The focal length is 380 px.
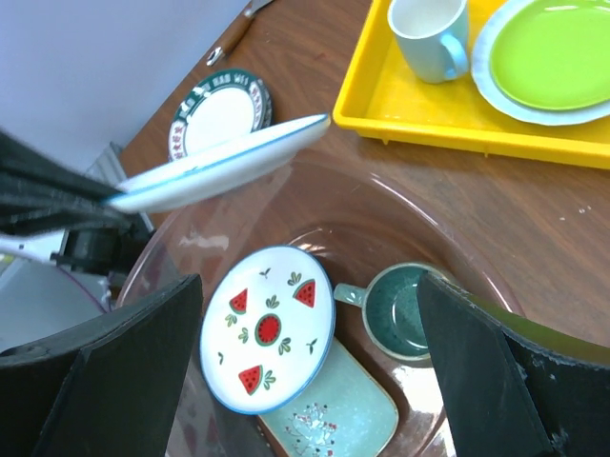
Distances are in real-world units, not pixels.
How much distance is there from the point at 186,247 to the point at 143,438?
1.228ft

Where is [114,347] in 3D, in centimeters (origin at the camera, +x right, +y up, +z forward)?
(-4.5, -2.5, 8.4)

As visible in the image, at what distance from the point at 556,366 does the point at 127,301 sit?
0.443 meters

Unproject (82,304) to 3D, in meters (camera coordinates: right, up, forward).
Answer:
(-0.432, -0.131, 0.696)

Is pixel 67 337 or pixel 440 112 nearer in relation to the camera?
pixel 67 337

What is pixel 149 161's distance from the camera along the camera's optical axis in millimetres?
719

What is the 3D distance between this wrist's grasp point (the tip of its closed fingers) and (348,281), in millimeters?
334

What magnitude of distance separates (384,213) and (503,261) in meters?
0.142

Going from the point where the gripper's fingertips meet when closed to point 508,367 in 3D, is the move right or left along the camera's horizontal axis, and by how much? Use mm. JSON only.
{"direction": "right", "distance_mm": 44}

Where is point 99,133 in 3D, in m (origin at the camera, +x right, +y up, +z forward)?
(-0.431, 0.204, 0.750)

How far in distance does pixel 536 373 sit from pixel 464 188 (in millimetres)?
403

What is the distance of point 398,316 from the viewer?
426 mm

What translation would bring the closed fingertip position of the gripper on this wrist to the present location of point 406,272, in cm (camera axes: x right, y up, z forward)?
(9.7, -2.1, 23.3)

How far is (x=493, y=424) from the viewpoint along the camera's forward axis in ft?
0.288

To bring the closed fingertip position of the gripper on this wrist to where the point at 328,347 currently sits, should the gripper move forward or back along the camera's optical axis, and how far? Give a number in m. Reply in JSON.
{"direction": "forward", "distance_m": 0.246}

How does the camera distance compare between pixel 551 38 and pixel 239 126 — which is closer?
pixel 551 38

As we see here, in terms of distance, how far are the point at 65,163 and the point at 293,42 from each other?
0.521 metres

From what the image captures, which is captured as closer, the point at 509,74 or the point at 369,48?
the point at 509,74

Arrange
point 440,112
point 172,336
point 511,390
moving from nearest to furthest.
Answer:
point 511,390 → point 172,336 → point 440,112

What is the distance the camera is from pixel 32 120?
66.5 centimetres

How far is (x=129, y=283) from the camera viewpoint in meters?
0.424

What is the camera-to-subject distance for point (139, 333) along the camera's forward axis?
0.095 m

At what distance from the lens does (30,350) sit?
7.2 cm

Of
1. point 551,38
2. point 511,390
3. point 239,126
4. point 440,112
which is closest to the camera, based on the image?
point 511,390

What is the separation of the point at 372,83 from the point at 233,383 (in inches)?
17.05

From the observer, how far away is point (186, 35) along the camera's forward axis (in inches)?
27.77

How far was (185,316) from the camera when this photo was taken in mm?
128
